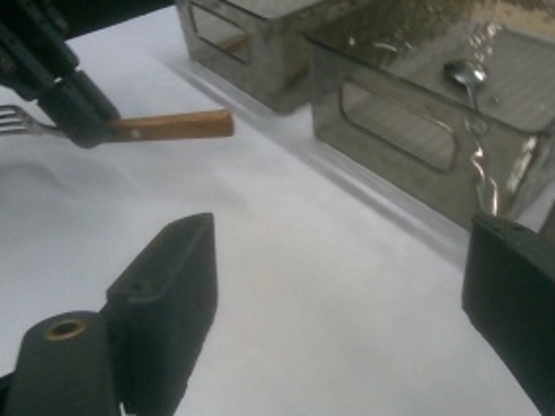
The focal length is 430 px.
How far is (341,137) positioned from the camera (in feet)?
0.948

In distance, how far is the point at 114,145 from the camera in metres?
0.332

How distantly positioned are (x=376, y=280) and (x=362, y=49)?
17.7 centimetres

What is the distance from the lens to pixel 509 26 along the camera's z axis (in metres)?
0.406

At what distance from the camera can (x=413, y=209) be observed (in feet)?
0.848

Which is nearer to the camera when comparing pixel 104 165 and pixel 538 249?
pixel 538 249

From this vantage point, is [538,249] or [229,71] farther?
[229,71]

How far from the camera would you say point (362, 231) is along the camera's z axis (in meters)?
0.251

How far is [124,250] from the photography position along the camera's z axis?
258mm

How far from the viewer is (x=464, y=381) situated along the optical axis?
7.29 inches

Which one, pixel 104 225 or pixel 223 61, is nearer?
pixel 104 225

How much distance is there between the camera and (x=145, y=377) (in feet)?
0.228

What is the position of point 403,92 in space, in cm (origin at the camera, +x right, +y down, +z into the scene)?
(6.7, -6.1, 22.2)

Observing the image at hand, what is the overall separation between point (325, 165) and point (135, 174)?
0.134 meters

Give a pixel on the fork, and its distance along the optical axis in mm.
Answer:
(172, 125), 268 mm

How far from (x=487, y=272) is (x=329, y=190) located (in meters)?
0.192

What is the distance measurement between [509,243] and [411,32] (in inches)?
12.18

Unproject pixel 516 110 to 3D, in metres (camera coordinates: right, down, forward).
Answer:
(0.185, -0.076, 0.317)
